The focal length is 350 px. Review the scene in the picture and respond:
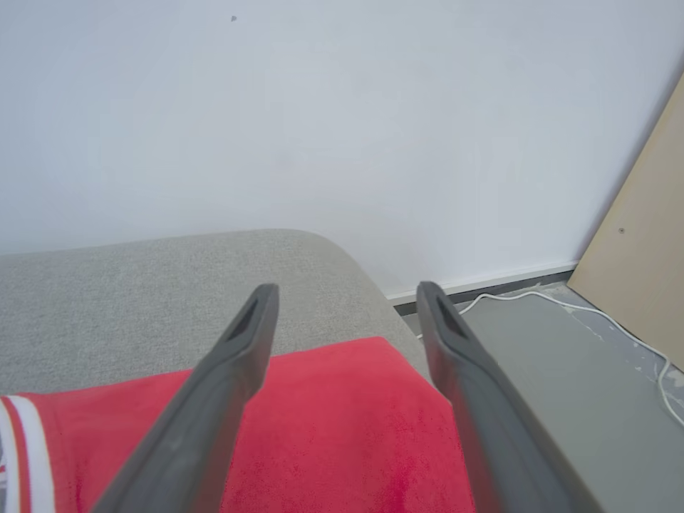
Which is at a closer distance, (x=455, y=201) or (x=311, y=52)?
(x=311, y=52)

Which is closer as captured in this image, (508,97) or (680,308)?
(508,97)

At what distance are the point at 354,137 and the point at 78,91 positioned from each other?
337mm

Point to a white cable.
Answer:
(666, 359)

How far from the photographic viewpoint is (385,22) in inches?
17.50

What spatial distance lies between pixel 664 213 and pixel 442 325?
992mm

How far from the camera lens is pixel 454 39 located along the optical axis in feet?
1.606

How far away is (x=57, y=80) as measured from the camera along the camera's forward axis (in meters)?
0.365

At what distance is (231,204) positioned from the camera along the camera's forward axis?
20.41 inches

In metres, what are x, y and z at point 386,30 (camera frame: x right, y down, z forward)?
(0.058, -0.297, 0.451)

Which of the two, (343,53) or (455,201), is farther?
(455,201)

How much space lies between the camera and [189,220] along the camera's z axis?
0.508 metres

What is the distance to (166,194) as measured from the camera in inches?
18.75

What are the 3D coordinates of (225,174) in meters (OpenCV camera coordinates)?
(-0.160, -0.114, 0.489)

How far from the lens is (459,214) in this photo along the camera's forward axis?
69.9cm

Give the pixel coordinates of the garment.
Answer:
[332, 428]

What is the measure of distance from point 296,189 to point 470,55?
332 mm

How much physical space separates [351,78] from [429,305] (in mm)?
457

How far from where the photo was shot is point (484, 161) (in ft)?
2.108
